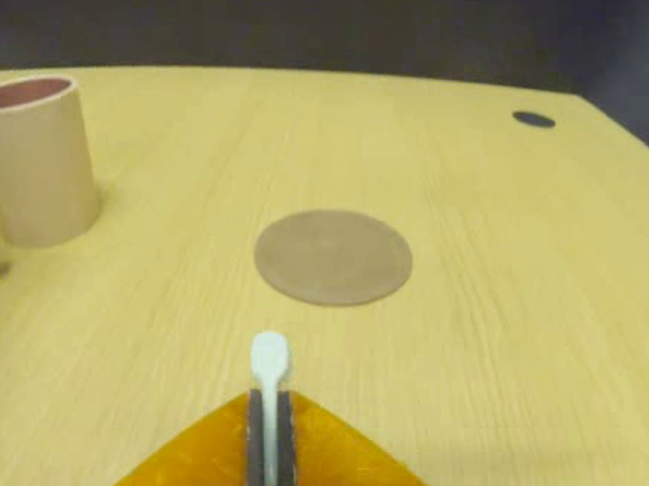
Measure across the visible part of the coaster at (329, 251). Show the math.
Real size: about 8.8 cm
Opposite edges: (255, 257), (411, 257)
Apparent size = 411 - 255 = 156 px
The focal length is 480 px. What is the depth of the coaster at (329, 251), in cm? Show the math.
Distance from the camera = focal length * real size / apparent size = 480 * 8.8 / 156 = 27.1 cm
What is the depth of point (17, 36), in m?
0.638
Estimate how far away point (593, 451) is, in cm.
13.7
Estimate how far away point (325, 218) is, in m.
0.296
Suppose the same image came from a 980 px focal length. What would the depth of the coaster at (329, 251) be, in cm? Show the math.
Distance from the camera = focal length * real size / apparent size = 980 * 8.8 / 156 = 55.3 cm
